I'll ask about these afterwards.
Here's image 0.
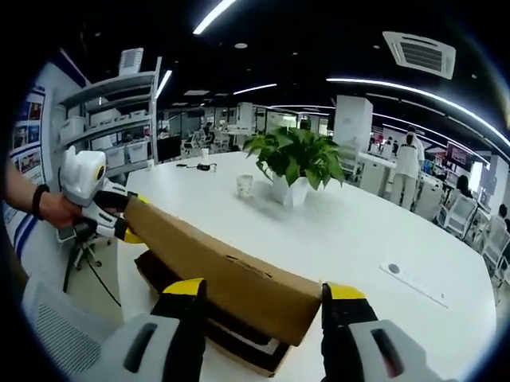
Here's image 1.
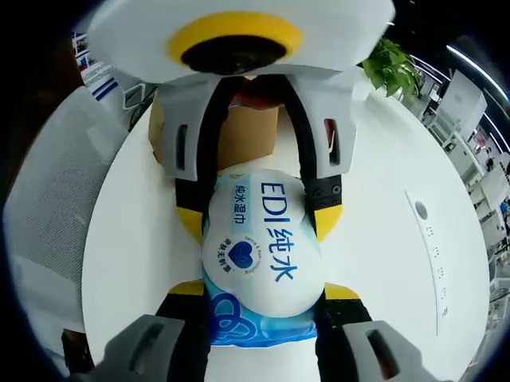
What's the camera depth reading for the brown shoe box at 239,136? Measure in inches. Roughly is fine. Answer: ~7 inches
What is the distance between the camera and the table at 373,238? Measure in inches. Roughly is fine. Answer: ~7 inches
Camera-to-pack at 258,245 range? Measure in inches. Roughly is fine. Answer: ~4 inches
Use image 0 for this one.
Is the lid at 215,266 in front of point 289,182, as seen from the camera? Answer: Yep
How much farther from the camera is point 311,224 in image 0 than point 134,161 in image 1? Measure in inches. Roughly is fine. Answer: 12 inches
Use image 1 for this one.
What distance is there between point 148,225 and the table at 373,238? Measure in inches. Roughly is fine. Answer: ~12 inches
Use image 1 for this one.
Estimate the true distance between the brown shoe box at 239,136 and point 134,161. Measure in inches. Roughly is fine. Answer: ~8 inches
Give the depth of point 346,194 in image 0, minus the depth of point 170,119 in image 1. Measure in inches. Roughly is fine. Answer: 30 inches
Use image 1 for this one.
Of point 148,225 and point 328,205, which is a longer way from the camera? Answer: Point 148,225
